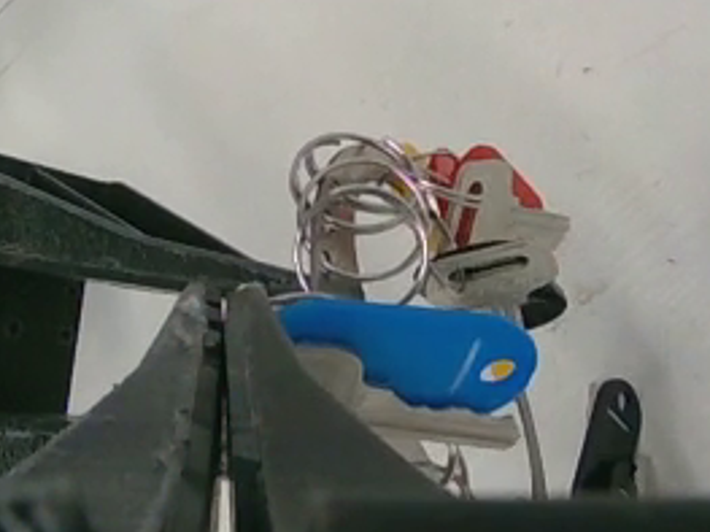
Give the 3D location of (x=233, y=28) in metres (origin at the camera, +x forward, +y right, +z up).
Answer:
(0.466, -0.055, 0.108)

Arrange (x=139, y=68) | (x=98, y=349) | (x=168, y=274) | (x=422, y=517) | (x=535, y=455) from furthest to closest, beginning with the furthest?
(x=139, y=68) → (x=98, y=349) → (x=535, y=455) → (x=168, y=274) → (x=422, y=517)

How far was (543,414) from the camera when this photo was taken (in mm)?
345

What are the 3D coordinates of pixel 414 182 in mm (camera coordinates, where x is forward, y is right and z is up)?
(210, 11, 17)

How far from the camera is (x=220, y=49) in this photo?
1.532ft

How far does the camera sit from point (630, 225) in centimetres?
35.1

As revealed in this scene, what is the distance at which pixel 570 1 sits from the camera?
0.388 m

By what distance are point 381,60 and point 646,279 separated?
0.141 m

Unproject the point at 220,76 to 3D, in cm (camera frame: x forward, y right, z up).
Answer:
(46.1, -6.1, 8.4)

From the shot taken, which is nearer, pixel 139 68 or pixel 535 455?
pixel 535 455

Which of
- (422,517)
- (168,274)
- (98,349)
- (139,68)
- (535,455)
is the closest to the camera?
(422,517)

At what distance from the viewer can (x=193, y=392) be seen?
0.332 feet

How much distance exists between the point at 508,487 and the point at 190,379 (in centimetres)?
25.4

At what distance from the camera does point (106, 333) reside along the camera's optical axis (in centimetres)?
44.4

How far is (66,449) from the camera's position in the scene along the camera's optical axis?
0.283ft

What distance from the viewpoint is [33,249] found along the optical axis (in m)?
0.184

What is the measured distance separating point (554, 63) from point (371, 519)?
1.197ft

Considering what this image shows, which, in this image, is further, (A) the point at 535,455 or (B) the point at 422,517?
(A) the point at 535,455

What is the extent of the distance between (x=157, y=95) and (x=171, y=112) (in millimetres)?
14

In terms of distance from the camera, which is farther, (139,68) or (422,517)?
(139,68)

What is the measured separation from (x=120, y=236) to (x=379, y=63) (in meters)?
0.250

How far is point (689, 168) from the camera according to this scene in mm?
348
